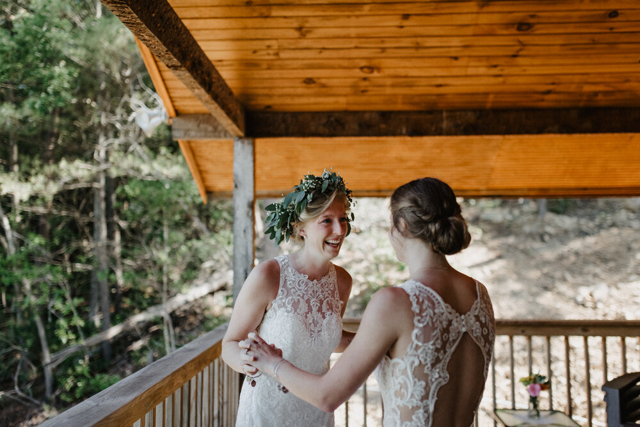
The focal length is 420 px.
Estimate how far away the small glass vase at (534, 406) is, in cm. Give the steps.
Edge pixels: (534, 396), (534, 418)
True span ≈ 15.9 cm
Apparent span = 418 - 396 = 22 px
Distance = focal length · true span / apparent span = 420 · 15.9 / 22 = 303.5 cm
